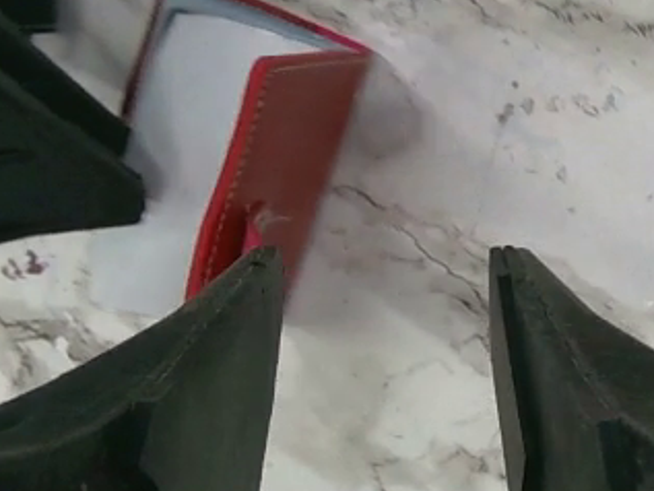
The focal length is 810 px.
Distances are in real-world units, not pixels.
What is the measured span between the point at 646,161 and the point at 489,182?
4.9 centimetres

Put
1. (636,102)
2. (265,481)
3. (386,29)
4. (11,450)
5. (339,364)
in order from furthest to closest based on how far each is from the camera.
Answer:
(265,481) > (339,364) > (386,29) > (636,102) > (11,450)

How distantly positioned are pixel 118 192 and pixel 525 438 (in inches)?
5.86

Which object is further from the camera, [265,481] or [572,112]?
[265,481]

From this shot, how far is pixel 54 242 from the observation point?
327 mm

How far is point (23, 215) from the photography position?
22.0 cm

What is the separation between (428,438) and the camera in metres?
0.28

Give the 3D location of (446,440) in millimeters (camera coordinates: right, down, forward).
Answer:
(41, 66, 281)

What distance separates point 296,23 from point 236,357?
17.2cm

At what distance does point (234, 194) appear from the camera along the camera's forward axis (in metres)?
0.20

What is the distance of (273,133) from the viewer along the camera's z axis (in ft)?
0.67

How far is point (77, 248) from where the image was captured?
1.061 feet

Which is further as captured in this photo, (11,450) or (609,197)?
(609,197)

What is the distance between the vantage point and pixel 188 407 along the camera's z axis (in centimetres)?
9.6

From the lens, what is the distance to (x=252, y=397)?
0.416ft

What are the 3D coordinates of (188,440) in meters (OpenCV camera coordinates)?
(-0.015, 0.022, 0.096)

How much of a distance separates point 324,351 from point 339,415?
2.4 cm

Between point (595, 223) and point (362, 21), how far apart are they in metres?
0.10

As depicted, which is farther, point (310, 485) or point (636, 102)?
point (310, 485)

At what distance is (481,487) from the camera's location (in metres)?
0.28

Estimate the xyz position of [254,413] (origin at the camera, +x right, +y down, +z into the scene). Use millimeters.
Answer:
(-11, 25, 129)

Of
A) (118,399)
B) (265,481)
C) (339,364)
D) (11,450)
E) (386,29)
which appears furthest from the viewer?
(265,481)

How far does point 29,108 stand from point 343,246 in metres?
0.11
